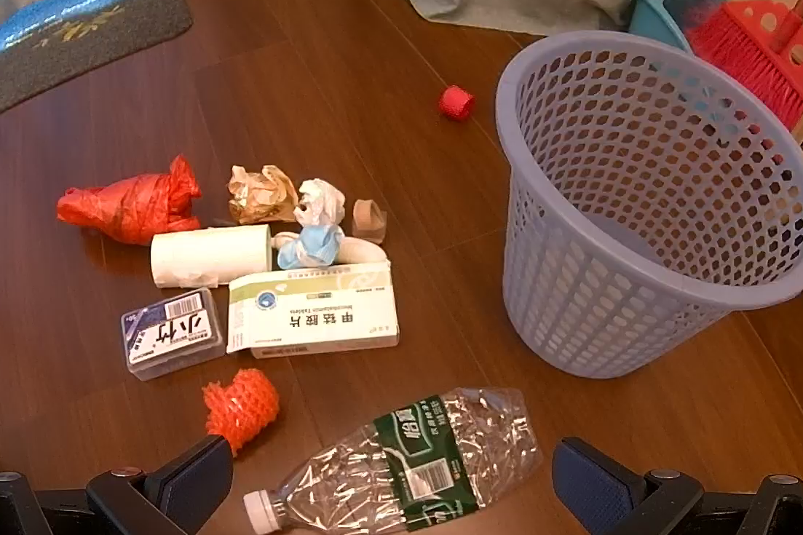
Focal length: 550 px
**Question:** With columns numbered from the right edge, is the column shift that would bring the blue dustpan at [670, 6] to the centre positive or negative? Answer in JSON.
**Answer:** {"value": "positive"}

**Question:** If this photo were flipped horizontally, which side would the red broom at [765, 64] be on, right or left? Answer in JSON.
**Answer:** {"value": "left"}

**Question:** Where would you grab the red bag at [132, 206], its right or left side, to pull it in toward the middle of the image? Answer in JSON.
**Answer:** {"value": "right"}

